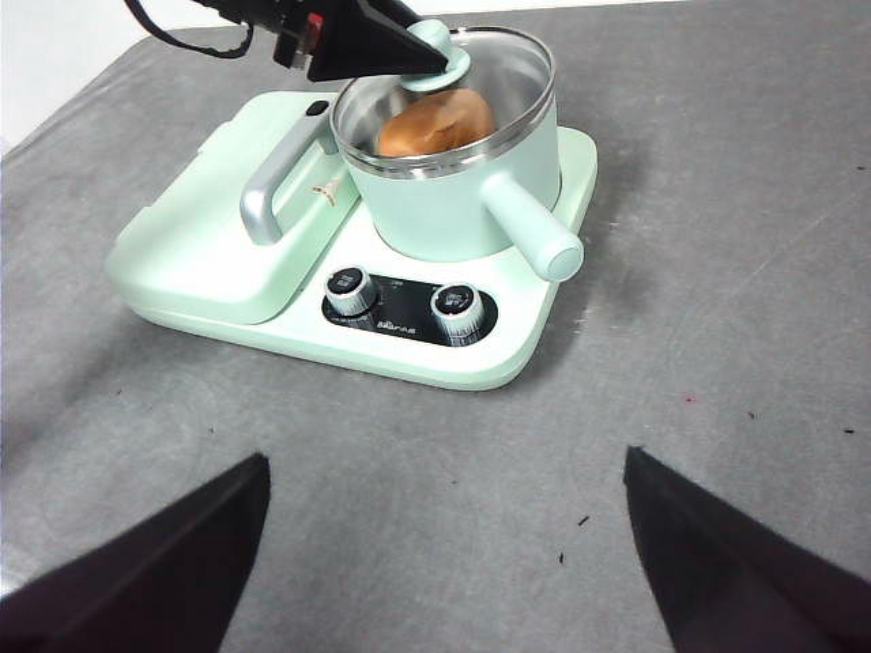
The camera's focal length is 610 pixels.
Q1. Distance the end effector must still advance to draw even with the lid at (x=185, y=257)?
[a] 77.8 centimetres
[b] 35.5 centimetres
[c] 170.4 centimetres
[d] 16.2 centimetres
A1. b

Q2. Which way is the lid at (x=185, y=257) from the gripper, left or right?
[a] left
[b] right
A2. a

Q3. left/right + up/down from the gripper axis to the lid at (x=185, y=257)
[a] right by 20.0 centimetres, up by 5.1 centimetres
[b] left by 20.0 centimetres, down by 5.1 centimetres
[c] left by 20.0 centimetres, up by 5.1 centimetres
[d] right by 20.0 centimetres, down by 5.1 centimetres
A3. b

